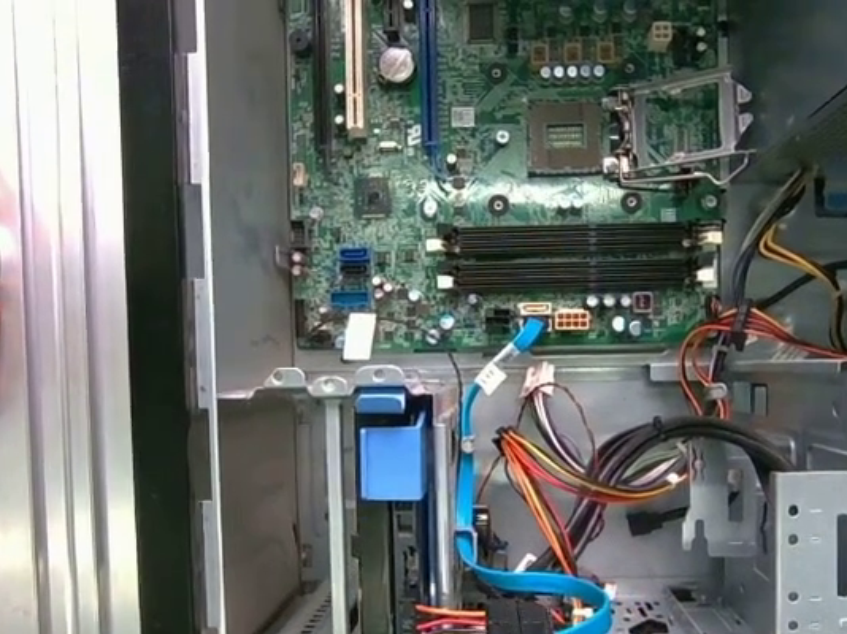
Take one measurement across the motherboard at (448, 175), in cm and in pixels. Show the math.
Actual size: about 23.3 cm
Opposite edges: (291, 175), (706, 175)
Size in pixels = 706 - 291 = 415 px
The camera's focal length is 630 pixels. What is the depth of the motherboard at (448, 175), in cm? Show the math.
Depth = focal length * actual size / size in pixels = 630 * 23.3 / 415 = 35.4 cm
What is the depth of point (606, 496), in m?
0.301
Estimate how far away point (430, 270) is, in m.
0.362
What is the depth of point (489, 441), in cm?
37.2
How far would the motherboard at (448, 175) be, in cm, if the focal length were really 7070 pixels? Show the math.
Depth = focal length * actual size / size in pixels = 7070 * 23.3 / 415 = 396.9 cm
